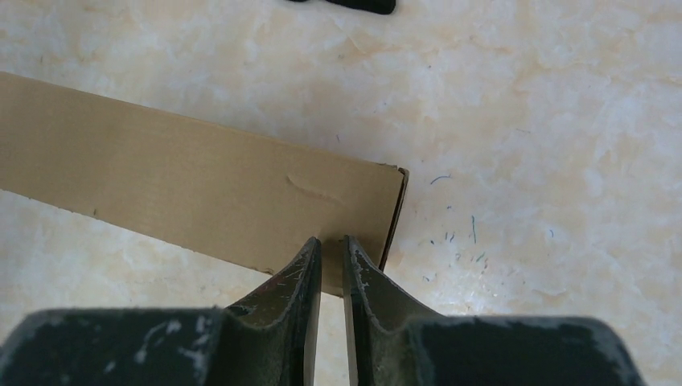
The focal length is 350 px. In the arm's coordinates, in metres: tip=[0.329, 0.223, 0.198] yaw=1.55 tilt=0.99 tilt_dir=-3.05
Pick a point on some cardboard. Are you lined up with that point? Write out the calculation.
Cardboard: pixel (228, 192)
Going straight down, the gripper lands at: (366, 238)
Offset right in the picture ≈ -0.049 m
Offset up in the picture ≈ 0.022 m
Picture right, in the arm's axes = (cos(yaw), sin(yaw)) = (cos(1.55), sin(1.55)) = (0.021, 1.000)
Picture up, in the arm's axes = (-sin(yaw), cos(yaw)) = (-1.000, 0.021)
Move = offset right × picture right + offset up × picture up = -0.049 × (0.021, 1.000) + 0.022 × (-1.000, 0.021) = (-0.023, -0.049) m
Goal = tip + move = (0.329, 0.223) + (-0.023, -0.049) = (0.306, 0.174) m
Distance to move = √((-0.023)² + (-0.049)²) = 0.054 m
Lined up (within 0.02 m)? 0.054 ≥ 0.02, so no
